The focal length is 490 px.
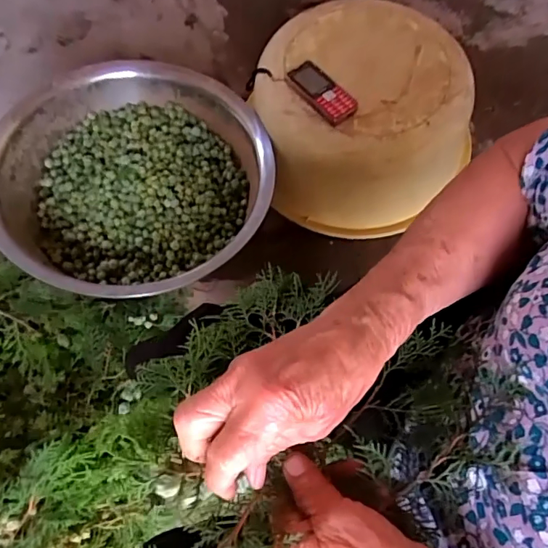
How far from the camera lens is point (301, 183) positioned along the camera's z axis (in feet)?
2.790

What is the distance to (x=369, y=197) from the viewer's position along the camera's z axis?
843mm

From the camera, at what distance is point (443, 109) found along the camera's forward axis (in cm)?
78.6

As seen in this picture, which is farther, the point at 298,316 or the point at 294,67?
the point at 294,67

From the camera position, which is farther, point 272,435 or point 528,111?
point 528,111

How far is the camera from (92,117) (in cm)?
95.5

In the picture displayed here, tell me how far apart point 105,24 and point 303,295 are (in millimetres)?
1039

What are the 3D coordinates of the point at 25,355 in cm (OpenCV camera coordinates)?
(-37.2, 12.3, 73.3)

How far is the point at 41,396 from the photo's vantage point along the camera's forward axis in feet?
2.310

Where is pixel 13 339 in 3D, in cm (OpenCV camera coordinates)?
(-38.2, 9.8, 72.2)

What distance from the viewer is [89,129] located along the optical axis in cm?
94.8

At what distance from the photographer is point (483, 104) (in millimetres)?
1024

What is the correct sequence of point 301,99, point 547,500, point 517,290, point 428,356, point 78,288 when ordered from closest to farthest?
point 547,500
point 517,290
point 428,356
point 78,288
point 301,99

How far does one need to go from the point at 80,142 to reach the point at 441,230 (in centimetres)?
79.5

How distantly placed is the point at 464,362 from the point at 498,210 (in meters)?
0.104

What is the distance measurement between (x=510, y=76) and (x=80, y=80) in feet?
2.763

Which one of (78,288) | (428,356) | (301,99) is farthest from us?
(301,99)

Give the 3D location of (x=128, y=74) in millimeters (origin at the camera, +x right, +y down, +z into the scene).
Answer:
(-263, -357, 922)

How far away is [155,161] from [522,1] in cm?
83.4

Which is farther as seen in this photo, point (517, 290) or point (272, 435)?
point (517, 290)

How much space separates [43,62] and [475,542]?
121.0 cm

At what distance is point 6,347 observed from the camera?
2.365ft

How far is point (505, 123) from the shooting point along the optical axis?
1.022m
